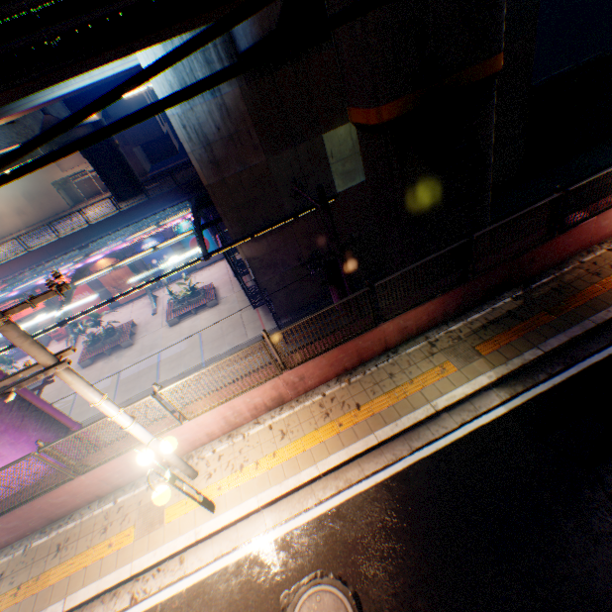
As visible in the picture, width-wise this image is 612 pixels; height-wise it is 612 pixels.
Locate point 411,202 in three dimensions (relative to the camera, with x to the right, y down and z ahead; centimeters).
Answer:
(269, -262, 805)

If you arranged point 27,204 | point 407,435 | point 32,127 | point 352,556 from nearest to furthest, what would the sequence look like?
point 352,556 < point 407,435 < point 32,127 < point 27,204

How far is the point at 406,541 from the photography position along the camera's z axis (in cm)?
540

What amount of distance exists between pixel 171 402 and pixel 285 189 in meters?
12.7

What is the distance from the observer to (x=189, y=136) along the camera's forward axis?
13.8 metres

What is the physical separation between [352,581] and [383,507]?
125 centimetres

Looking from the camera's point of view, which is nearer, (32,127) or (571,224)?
(571,224)

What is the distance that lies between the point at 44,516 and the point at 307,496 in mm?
6222

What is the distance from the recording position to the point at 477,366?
7144mm

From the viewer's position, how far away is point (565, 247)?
27.4 feet

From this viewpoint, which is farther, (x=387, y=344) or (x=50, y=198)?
(x=50, y=198)

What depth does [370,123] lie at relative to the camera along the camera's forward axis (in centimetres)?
691

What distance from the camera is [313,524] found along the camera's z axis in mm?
6029

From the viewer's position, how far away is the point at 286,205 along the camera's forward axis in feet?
55.2

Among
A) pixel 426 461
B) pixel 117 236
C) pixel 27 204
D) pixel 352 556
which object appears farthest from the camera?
pixel 27 204

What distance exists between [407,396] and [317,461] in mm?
2448

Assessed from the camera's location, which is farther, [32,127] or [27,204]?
[27,204]

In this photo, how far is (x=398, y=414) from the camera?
22.6 ft

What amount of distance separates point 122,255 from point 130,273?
2.96 m

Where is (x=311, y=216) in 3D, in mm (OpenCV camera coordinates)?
(312, -4952, 17581)

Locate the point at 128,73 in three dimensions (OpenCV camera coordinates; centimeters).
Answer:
(-741, -968, 1331)

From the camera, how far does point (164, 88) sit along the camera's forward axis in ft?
41.8

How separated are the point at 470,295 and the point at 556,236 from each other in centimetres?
260
